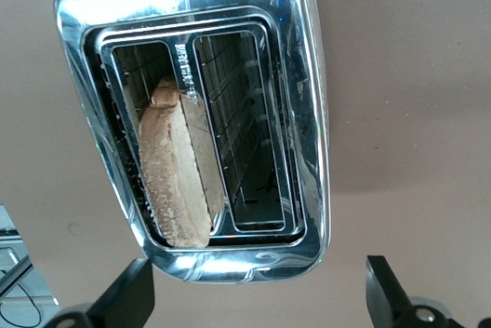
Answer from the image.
Question: Which way must you shift to be aligned with the bread at x=177, y=155: left or right?
Answer: left

Question: Along the approach direction, how far must the gripper still advance to reach the toaster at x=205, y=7 in cm? Leave out the unit.
Answer: 4.3

Question: lateral/vertical alignment correction for the toaster
Measure in cm. Leave out the unit. Count left and up as positive.
Answer: [3.3, 12.5]

